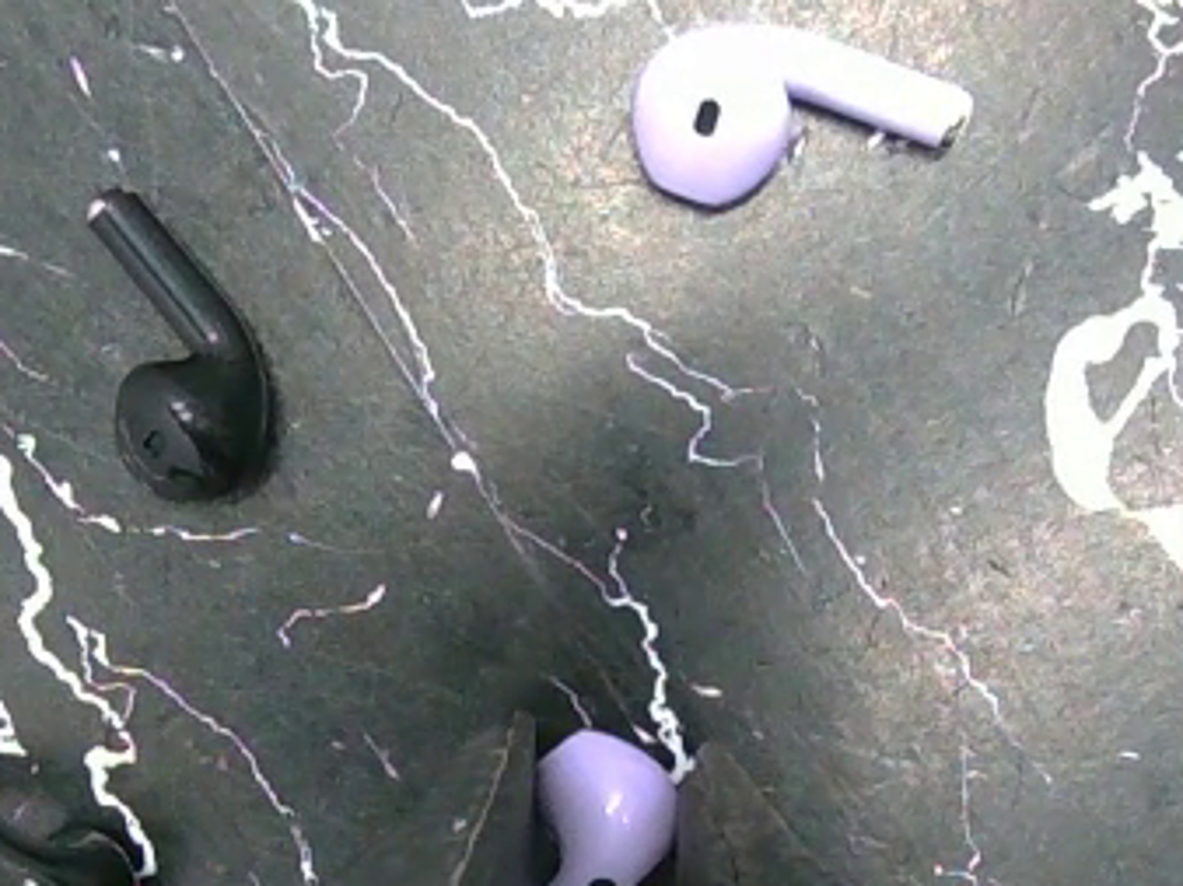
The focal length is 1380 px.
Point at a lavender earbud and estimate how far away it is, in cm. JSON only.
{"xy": [712, 117], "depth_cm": 12.9}
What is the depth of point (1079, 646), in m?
0.147
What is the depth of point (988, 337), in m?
0.142
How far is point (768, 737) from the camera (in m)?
0.150
